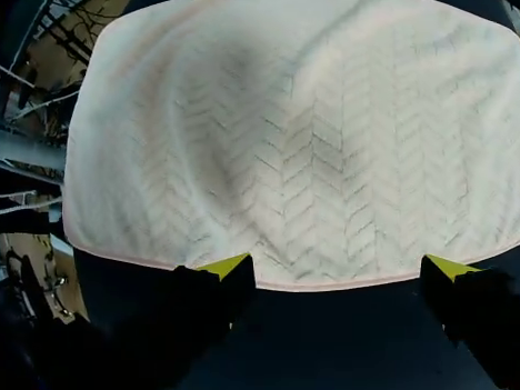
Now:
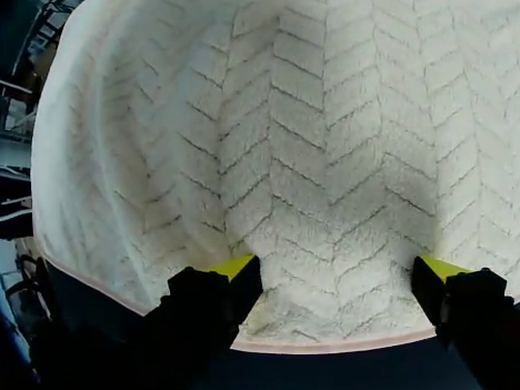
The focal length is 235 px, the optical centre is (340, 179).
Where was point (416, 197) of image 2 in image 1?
[388, 198]
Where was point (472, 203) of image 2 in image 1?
[420, 203]
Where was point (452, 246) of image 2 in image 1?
[409, 225]
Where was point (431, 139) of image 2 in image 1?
[397, 168]
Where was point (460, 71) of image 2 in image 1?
[417, 127]
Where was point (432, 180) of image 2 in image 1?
[397, 190]
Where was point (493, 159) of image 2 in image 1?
[434, 178]
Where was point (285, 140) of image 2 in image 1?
[320, 167]
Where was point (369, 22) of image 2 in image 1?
[366, 96]
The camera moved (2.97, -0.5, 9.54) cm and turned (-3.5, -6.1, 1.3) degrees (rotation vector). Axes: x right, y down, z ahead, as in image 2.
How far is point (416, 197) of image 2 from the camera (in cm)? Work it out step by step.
Match in image 1: (388, 198)
Lens distortion: small
Without the rotation = (388, 198) rotated by (3.5, 6.1, -1.3) degrees = (415, 183)
Shift in y = 183 − 197 = -14 px
Pixels from centre = 183 − 179 = 4 px
Depth = (focal length × move down − pixels from centre × move ahead) ÷ shift = (235 × (-0.5) − 4 × 9.54) ÷ (-14) = (-117.5 − 38.16) ÷ (-14) = -155.66 ÷ (-14) = 11.1 cm
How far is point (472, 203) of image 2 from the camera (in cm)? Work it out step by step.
Match in image 1: (420, 203)
Lens distortion: too large to triangulate
Estimated depth ≈ 10.5 cm
